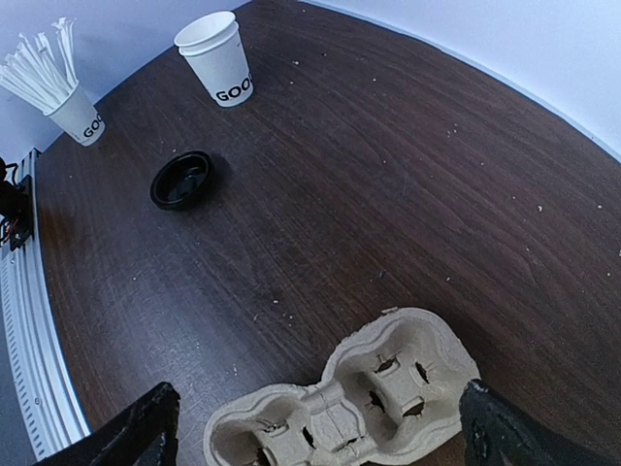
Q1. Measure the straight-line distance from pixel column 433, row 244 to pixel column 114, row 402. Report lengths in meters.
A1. 0.377 m

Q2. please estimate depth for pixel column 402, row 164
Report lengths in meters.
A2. 0.352 m

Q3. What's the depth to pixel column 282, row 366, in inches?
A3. 10.8 in

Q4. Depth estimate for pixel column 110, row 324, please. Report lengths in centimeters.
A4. 32.6 cm

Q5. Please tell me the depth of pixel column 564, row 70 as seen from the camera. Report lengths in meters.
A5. 0.319 m

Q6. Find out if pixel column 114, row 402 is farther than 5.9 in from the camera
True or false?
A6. true

